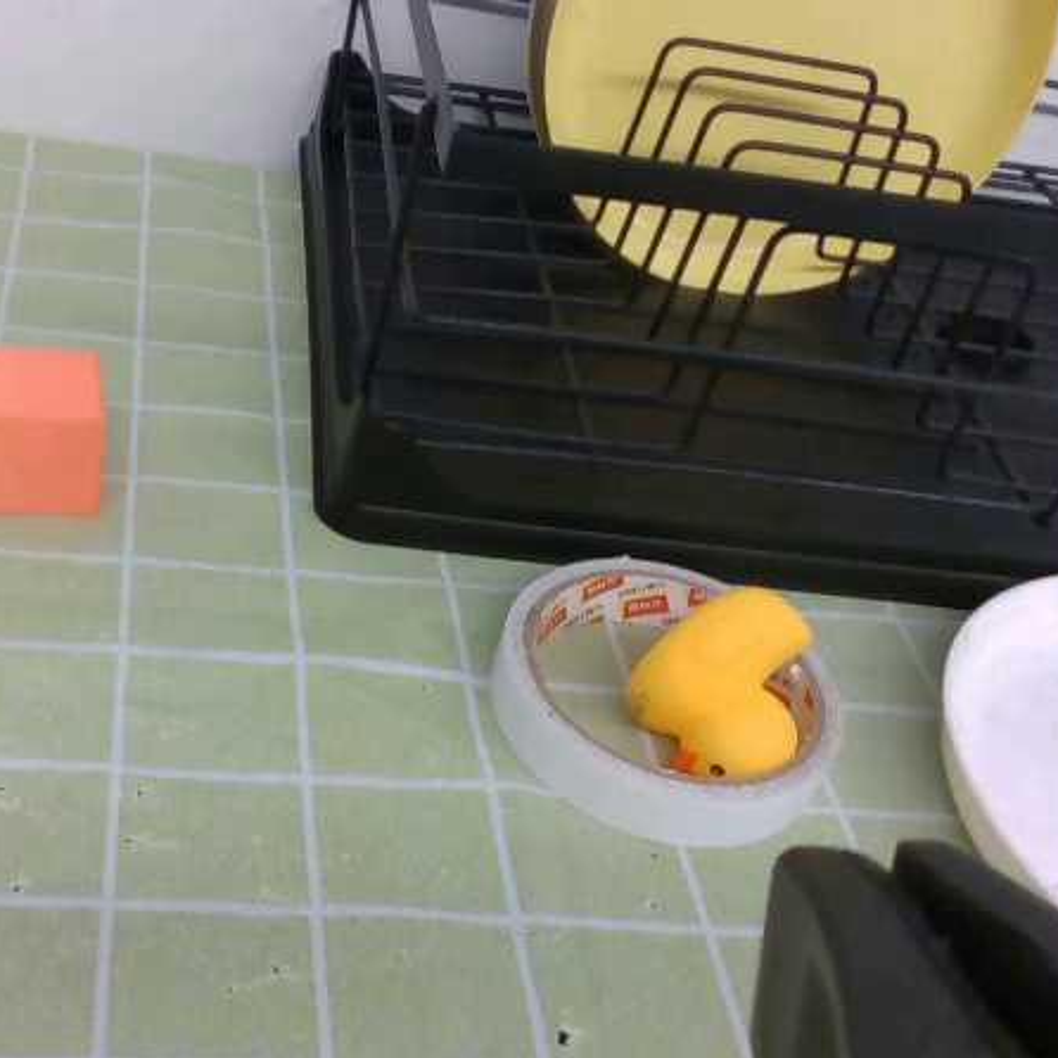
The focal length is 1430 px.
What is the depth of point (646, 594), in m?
0.446
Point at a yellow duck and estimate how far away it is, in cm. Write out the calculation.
Pixel: (698, 693)
Edges: (703, 773), (731, 590)
Size in pixels = √((731 − 703)² + (773 − 590)²) = 185 px
Real size ≈ 5.1 cm
Depth = focal length × real size ÷ size in pixels = 1430 × 5.1 ÷ 185 = 39.4 cm
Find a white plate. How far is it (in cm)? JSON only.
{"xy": [1016, 670], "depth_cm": 44.9}
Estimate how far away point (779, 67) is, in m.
0.537
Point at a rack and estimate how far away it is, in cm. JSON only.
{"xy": [525, 397], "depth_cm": 49.6}
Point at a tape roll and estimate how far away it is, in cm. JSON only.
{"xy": [663, 805], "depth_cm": 37.4}
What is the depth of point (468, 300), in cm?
54.4
